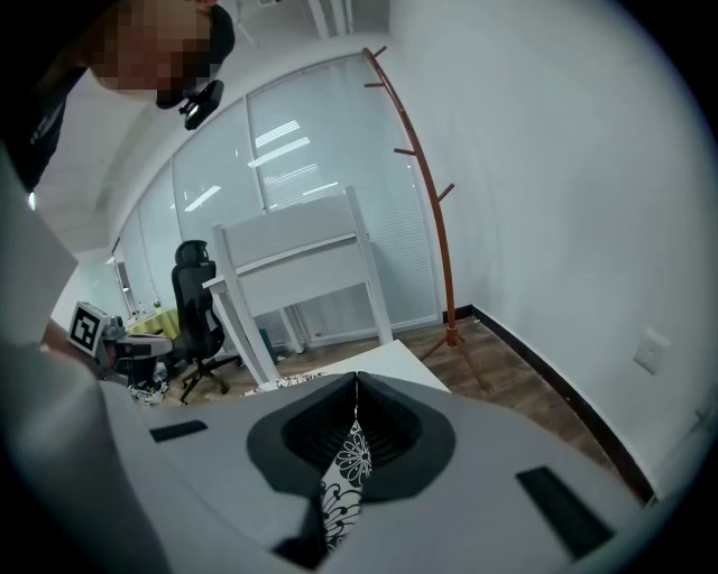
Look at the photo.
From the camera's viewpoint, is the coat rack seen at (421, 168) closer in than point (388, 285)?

Yes.

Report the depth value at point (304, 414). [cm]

Estimated at 6.4 cm.

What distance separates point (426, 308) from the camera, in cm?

It's about 119.9 cm away.

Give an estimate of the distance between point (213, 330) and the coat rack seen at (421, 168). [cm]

roughly 161.2 cm

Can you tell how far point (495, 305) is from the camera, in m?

Maybe 0.844 m.

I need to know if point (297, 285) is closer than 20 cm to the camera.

No.

